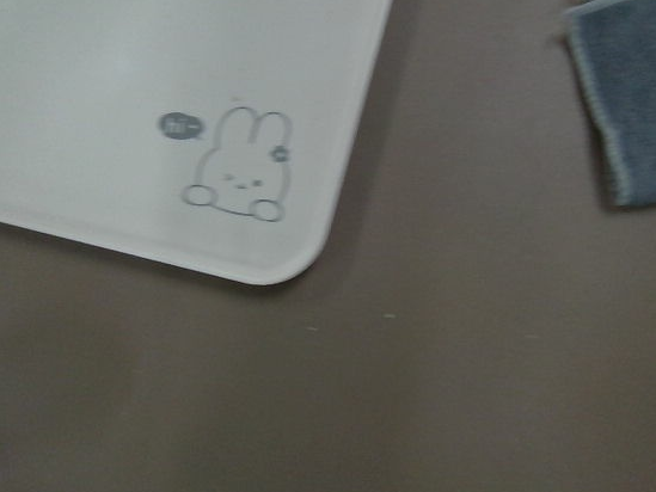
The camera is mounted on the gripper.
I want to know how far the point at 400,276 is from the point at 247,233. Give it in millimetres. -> 89 millimeters
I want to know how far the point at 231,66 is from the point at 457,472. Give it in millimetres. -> 259 millimeters
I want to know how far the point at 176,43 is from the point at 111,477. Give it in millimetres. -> 252 millimeters
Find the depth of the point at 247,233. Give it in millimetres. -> 314 millimeters
